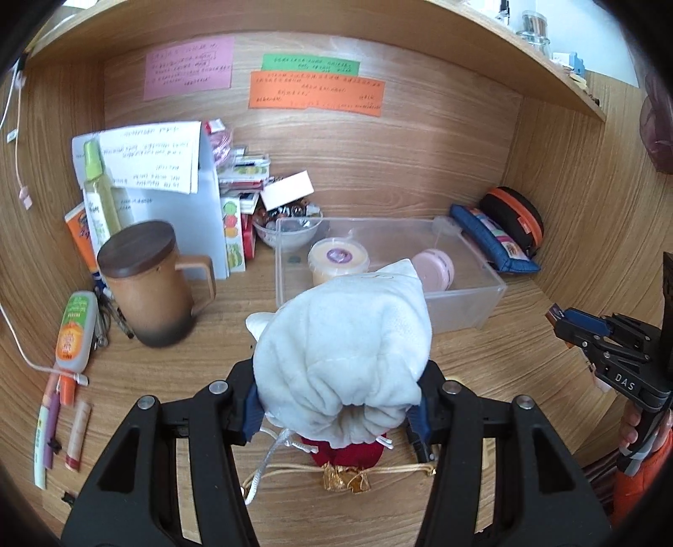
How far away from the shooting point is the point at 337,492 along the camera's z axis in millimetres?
151

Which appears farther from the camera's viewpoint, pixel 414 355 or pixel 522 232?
pixel 522 232

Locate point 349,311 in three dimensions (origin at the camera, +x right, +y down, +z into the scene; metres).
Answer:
(0.004, 0.013, 0.083)

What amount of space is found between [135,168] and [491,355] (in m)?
0.469

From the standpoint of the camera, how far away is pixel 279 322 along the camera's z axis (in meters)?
0.088

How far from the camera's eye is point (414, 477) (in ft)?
0.531

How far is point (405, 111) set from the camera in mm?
364

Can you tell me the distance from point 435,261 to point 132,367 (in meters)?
0.383

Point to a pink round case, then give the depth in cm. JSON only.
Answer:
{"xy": [435, 269], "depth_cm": 31.2}

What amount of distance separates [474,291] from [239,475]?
287 millimetres

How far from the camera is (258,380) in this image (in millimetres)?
83

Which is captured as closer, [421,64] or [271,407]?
[271,407]

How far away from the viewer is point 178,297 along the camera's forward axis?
0.222 metres

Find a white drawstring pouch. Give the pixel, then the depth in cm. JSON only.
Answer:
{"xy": [345, 362], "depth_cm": 7.6}

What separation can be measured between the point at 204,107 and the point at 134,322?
0.314m

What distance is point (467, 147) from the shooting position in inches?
16.58

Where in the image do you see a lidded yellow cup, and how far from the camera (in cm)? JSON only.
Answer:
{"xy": [339, 261], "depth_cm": 28.2}

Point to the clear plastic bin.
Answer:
(463, 303)

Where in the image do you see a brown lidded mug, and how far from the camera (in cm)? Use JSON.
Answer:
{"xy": [152, 286], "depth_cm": 18.8}

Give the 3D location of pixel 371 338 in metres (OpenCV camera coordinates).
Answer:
(0.011, 0.022, 0.082)

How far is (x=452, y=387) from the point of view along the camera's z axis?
0.075 m

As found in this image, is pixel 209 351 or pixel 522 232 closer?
pixel 209 351

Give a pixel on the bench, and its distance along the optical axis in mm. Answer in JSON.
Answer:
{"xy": [210, 358], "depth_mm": 237}
